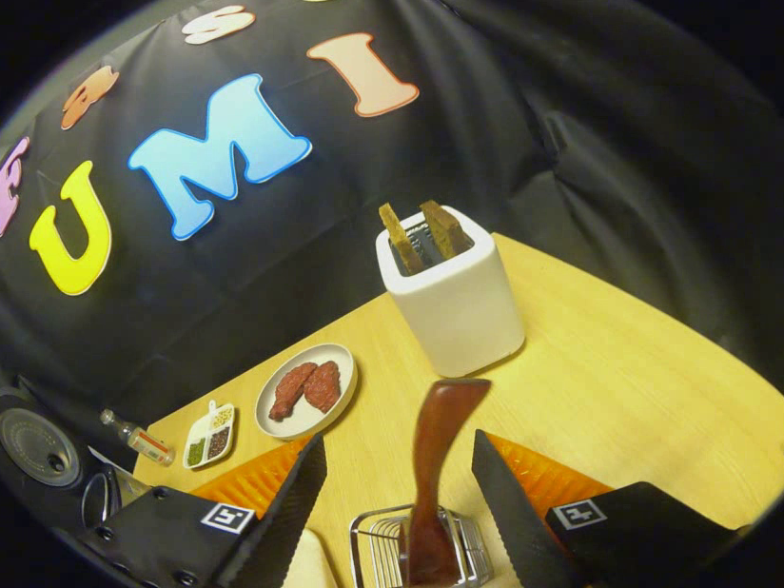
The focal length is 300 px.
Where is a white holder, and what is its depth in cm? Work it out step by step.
Pixel: (456, 304)
Opposite edges: (401, 312), (504, 269)
Apparent size = √((504 − 401)² + (312 − 269)²) = 112 px
Physical size ≈ 11.1 cm
Depth = focal length × physical size ÷ apparent size = 300 × 11.1 ÷ 112 = 29.7 cm
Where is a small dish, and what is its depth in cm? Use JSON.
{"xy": [210, 433], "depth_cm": 47.5}
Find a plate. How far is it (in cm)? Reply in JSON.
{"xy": [307, 421], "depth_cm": 40.7}
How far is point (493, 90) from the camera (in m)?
0.512
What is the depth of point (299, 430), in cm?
39.6
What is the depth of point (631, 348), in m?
0.252
